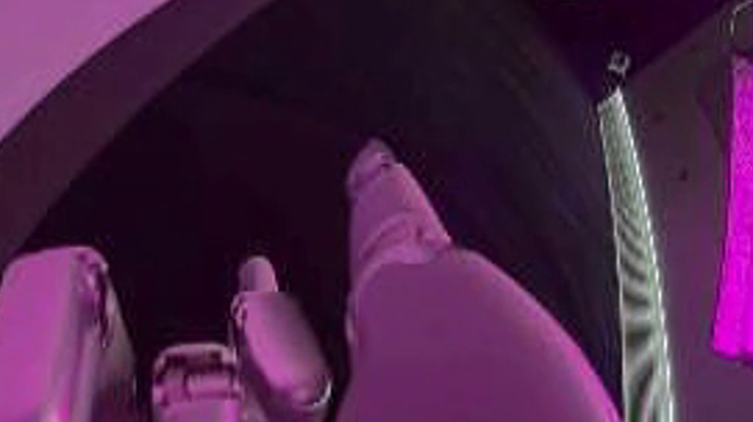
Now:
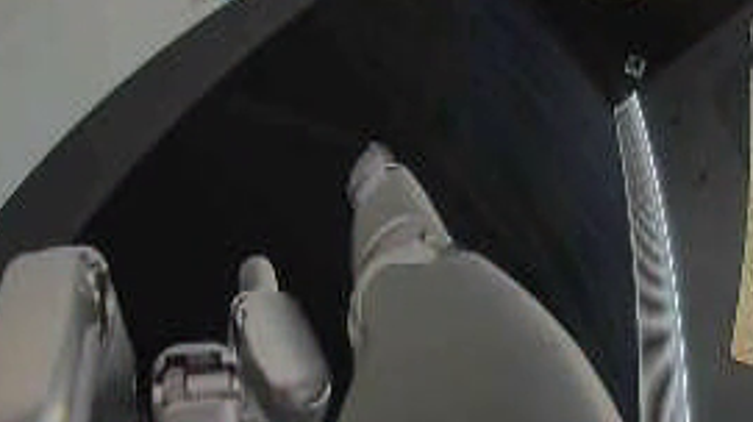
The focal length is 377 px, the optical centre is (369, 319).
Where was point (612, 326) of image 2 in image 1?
[596, 321]
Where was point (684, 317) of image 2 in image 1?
[667, 312]
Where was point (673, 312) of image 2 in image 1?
[656, 307]
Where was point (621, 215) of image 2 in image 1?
[603, 211]
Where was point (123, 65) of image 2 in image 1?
[77, 50]
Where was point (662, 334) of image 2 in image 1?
[645, 329]
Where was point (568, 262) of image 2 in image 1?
[549, 256]
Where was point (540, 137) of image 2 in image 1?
[522, 132]
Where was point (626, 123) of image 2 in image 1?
[609, 119]
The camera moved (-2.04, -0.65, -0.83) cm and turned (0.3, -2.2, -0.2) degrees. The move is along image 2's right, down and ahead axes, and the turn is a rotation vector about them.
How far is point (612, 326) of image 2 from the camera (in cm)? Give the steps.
Match in image 1: (596, 321)
Lens distortion: too large to triangulate
Estimated depth ≈ 126.9 cm
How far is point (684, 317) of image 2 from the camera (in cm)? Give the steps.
Match in image 1: (667, 312)
Lens distortion: too large to triangulate
Estimated depth ≈ 120.7 cm
